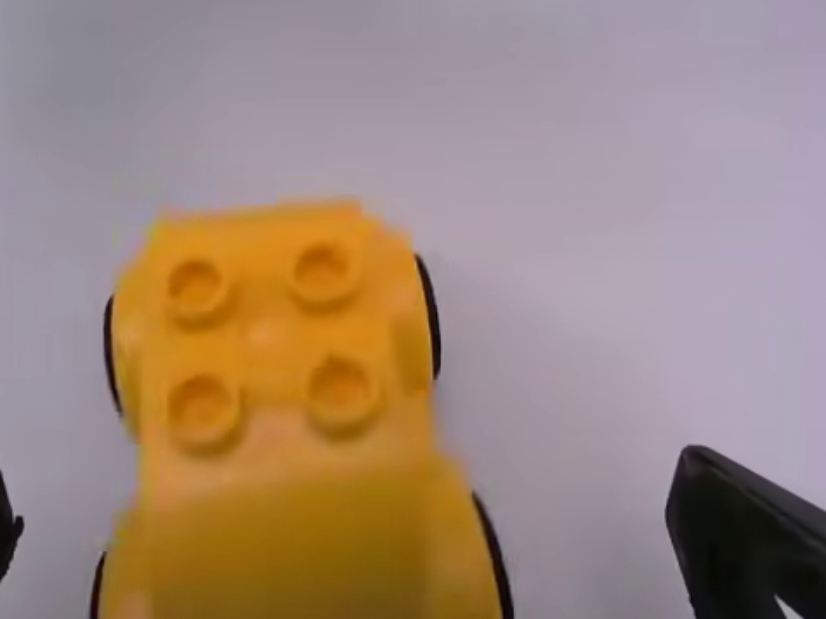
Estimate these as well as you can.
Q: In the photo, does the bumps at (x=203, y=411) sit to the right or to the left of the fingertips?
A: left
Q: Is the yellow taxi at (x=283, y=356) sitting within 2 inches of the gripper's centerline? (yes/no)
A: Yes.
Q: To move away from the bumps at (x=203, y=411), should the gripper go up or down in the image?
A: down
